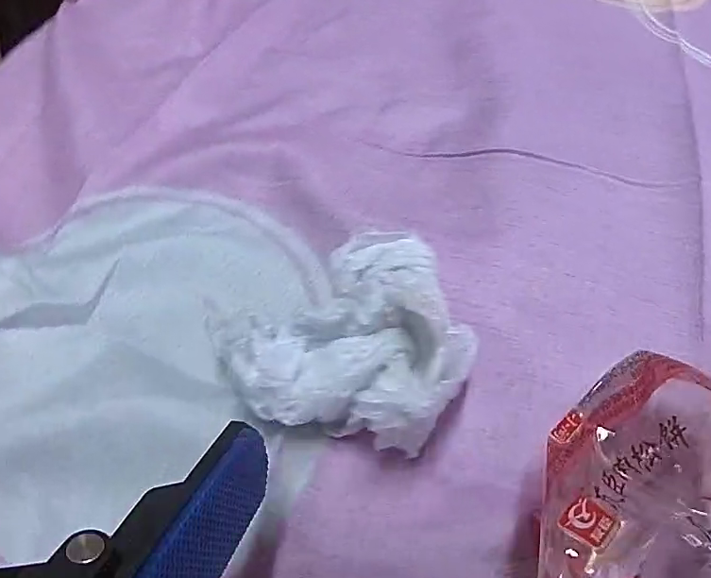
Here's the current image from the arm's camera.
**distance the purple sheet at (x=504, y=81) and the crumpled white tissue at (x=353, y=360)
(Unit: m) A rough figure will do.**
0.16

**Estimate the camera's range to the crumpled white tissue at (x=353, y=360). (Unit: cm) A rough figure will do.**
14

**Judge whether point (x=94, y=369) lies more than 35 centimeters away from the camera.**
no

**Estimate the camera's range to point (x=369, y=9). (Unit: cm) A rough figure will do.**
29

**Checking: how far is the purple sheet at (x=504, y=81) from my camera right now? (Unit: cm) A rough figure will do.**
24

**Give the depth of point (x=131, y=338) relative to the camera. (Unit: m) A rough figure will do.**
0.17

